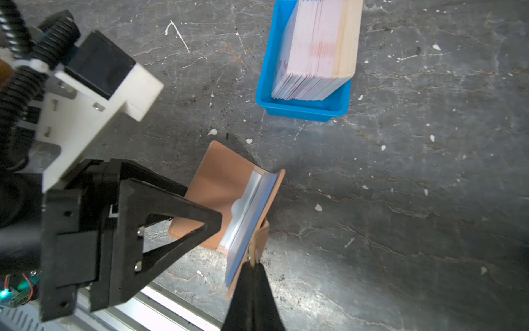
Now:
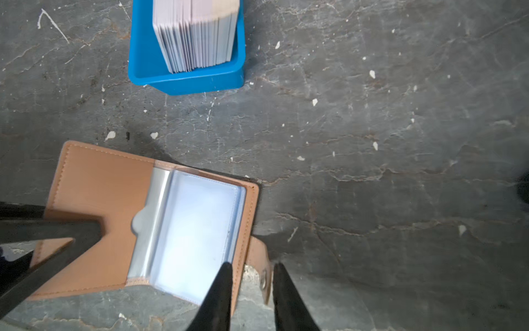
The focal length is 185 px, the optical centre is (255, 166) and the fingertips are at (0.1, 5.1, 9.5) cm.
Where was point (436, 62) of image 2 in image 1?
[483, 141]
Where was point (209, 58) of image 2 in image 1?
[308, 96]
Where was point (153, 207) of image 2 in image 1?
[246, 199]
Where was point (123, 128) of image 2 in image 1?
[224, 129]
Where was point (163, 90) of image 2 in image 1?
[266, 110]
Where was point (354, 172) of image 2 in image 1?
[406, 207]
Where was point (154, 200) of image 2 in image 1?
[247, 194]
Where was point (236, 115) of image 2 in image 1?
[318, 142]
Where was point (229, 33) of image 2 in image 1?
[335, 86]
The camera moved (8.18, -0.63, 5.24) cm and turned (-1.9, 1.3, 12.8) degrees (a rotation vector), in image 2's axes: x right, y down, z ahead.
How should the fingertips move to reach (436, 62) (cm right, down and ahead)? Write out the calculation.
Same point in image 1: (483, 141)
Lens distortion: small
With the camera's turn undone = (483, 141) rotated by (1.9, -1.3, -12.8) degrees = (463, 87)
Disparity in x = 463 - 436 = 27 px
Pixels from centre = 463 - 255 = 208 px
Depth = (focal length * move right - pixels from centre * move ahead) / disparity = (185 * 8.18 - 208 * 5.24) / 27 = (1513.3 - 1089.92) / 27 = 423.38 / 27 = 15.7 cm
Right of the camera ~ 15.4 cm
Down from the camera ~ -8.2 cm
Offset = (right, down, depth) - fingertips = (15.4, -8.2, 15.7) - (0.1, 5.1, 9.5) = (15.3, -13.3, 6.2) cm
Between the fingers? no
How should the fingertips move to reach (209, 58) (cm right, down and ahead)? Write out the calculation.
Same point in image 1: (308, 96)
Lens distortion: small
With the camera's turn undone = (308, 96) rotated by (1.9, -1.3, -12.8) degrees = (287, 80)
Disparity in x = 287 - 209 = 78 px
Pixels from centre = 287 - 255 = 32 px
Depth = (focal length * move right - pixels from centre * move ahead) / disparity = (185 * 8.18 - 32 * 5.24) / 78 = (1513.3 - 167.68) / 78 = 1345.62 / 78 = 17.3 cm
Right of the camera ~ -4.2 cm
Down from the camera ~ -9.4 cm
Offset = (right, down, depth) - fingertips = (-4.2, -9.4, 17.3) - (0.1, 5.1, 9.5) = (-4.3, -14.5, 7.8) cm
Between the fingers? no
